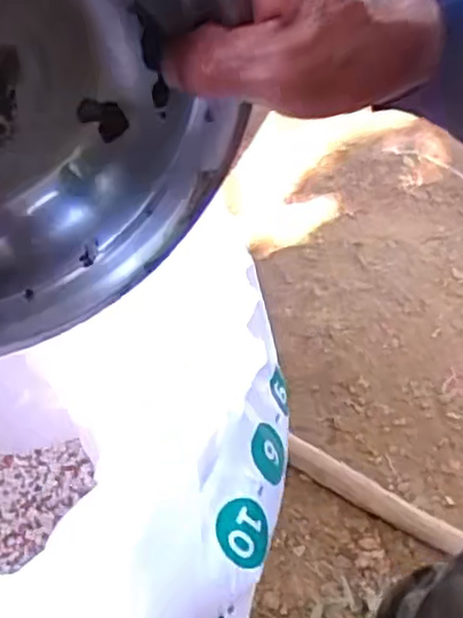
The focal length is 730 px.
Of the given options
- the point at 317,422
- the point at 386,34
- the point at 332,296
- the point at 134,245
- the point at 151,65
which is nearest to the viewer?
the point at 386,34

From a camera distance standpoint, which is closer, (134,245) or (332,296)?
(134,245)

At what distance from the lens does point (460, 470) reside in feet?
4.089

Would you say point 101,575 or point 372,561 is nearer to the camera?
point 101,575

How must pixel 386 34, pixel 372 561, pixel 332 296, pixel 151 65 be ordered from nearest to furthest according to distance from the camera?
pixel 386 34 < pixel 151 65 < pixel 372 561 < pixel 332 296

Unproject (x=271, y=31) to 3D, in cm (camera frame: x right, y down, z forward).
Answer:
(1.3, -9.6, 26.2)

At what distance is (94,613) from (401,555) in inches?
35.33

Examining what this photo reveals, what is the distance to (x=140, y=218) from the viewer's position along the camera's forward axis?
33.7cm

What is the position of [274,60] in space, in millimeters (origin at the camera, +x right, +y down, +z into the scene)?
(14, -86, 261)

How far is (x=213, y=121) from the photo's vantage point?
30.9cm

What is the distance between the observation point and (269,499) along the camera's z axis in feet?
1.235

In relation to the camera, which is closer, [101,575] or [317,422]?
[101,575]

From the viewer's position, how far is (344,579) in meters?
1.058

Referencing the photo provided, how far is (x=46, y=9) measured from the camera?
281mm

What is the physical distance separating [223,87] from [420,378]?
1.182 meters

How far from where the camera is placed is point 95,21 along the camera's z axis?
291 mm

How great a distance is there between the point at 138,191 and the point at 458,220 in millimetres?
1550

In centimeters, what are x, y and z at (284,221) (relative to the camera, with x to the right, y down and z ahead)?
(10.7, -18.2, 156.1)

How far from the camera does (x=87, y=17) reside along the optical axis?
0.291 metres

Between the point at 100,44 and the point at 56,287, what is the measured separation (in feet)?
0.353

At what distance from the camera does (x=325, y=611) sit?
1.010 metres

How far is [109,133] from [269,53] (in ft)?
0.324

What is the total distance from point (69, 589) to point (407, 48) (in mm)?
265
